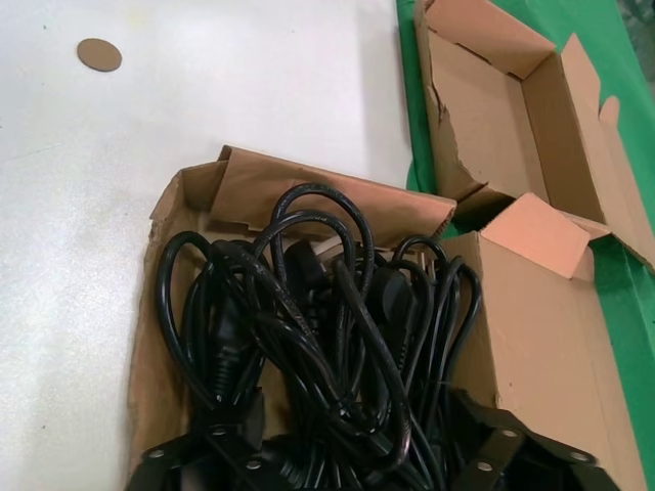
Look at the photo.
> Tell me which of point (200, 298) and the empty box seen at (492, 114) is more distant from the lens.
the empty box seen at (492, 114)
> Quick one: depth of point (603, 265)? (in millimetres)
roughly 441 millimetres
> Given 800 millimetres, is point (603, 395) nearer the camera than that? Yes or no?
yes
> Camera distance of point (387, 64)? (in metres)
roughly 0.400 metres
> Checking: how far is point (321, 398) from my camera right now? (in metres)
roughly 0.159 metres
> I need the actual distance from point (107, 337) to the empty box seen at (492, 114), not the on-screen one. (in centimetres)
roughly 43.5 centimetres
